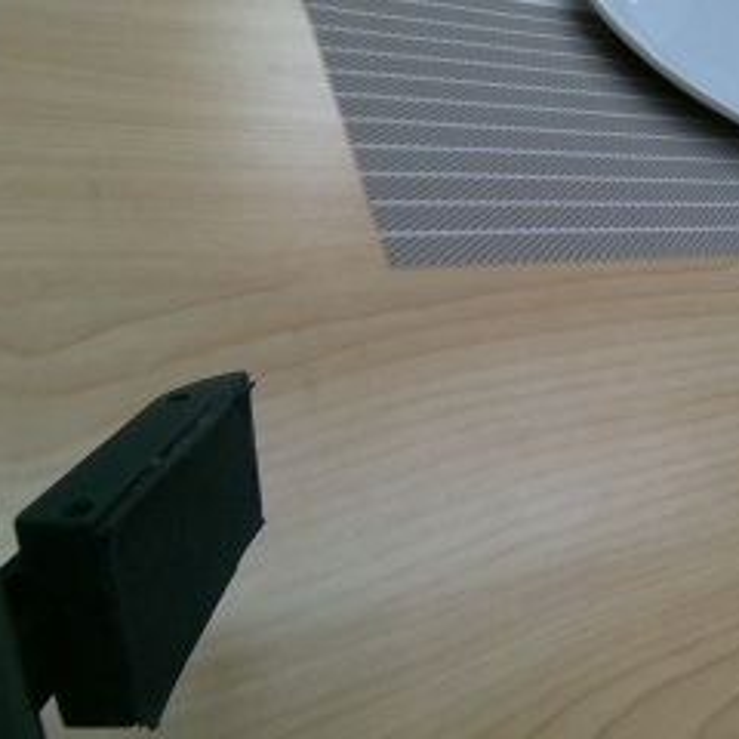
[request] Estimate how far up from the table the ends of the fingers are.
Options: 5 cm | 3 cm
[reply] 5 cm
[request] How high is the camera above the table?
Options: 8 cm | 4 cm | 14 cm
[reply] 14 cm
